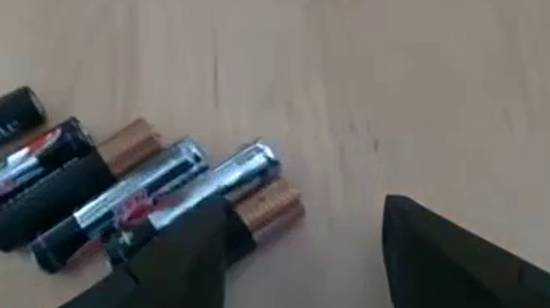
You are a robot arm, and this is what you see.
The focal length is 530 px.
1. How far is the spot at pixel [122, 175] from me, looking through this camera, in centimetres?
around 12.2cm
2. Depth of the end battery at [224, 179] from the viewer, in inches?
around 4.7in
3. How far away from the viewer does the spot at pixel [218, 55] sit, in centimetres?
around 13.9cm
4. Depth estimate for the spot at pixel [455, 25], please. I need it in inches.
around 5.5in
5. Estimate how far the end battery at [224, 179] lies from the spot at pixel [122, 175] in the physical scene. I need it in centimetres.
around 2.5cm
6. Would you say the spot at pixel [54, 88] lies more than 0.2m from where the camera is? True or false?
false
